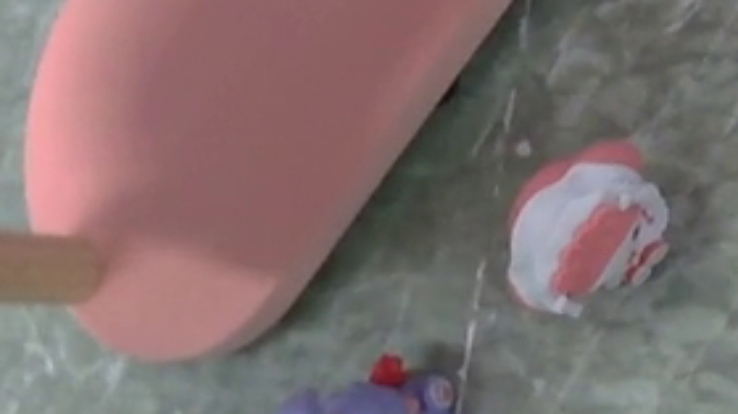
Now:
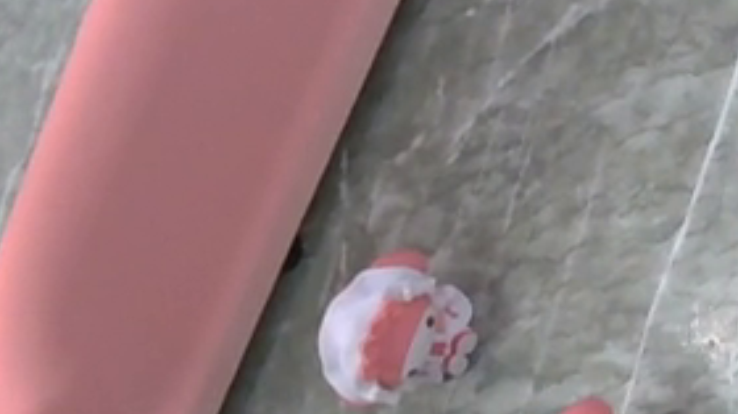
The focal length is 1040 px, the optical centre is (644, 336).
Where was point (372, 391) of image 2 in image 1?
[559, 302]
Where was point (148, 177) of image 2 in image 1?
out of view
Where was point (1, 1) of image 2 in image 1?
out of view
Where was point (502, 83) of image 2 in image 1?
out of view
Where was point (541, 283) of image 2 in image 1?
out of view
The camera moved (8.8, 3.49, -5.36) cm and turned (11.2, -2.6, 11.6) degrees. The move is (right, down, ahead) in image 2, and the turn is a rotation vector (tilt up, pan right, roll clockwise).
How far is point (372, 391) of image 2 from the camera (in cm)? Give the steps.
Match in image 1: (559, 302)
Lens distortion: small
With the camera's turn undone = (559, 302) rotated by (-11.2, 2.6, -11.6) degrees = (621, 519)
Parallax in x = 621 - 372 = 249 px
Pixels from centre = 621 - 644 = -23 px
Depth = (focal length · move right - pixels from centre · move ahead) / parallax = (1040 · 8.8 - (-23) · (-5.36)) / 249 = (9152 - 123.28) / 249 = 9028.72 / 249 = 36.3 cm
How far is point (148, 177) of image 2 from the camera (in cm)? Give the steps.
Match in image 1: out of view, so can't triangulate
Depth by eye ≈ 46.7 cm
